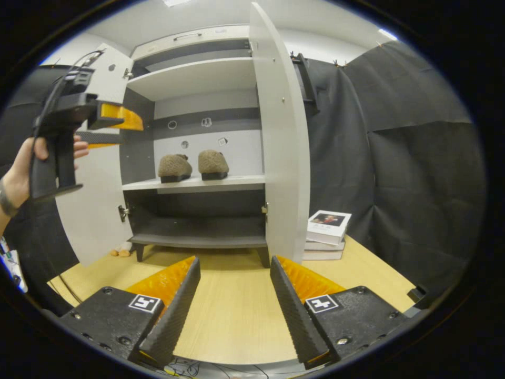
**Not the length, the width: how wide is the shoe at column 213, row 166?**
Something like 7.3 centimetres.

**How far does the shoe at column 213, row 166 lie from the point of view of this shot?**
41.5 centimetres, roughly.

